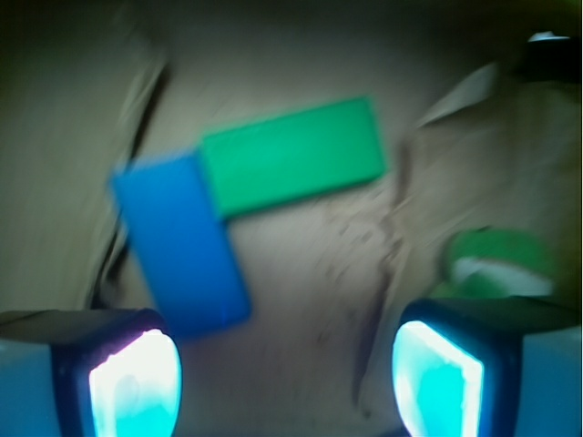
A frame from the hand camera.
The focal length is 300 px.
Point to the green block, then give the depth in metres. x=291, y=157, 0.098 m
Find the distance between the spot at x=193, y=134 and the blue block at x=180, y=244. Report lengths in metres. 0.043
